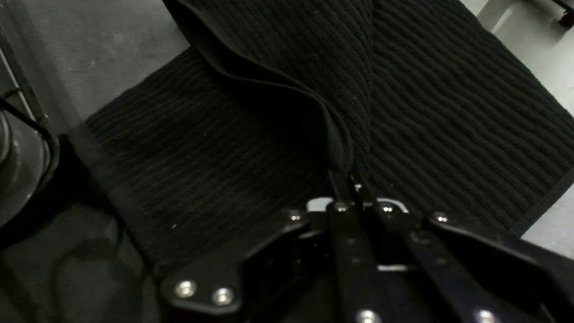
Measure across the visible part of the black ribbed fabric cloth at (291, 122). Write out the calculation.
Physical span ~ 33.4 cm
Endpoints: (76, 148), (548, 92)
Span in pixels = sqrt((548 - 76)**2 + (148 - 92)**2) = 475 px
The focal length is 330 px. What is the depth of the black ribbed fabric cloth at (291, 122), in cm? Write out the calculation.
Depth = focal length * physical span / span in pixels = 330 * 33.4 / 475 = 23.2 cm
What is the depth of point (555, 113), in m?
0.225
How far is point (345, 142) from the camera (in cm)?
18.8
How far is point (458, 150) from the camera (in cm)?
22.1
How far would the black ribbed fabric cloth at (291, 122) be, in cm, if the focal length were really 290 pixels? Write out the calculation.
Depth = focal length * physical span / span in pixels = 290 * 33.4 / 475 = 20.4 cm
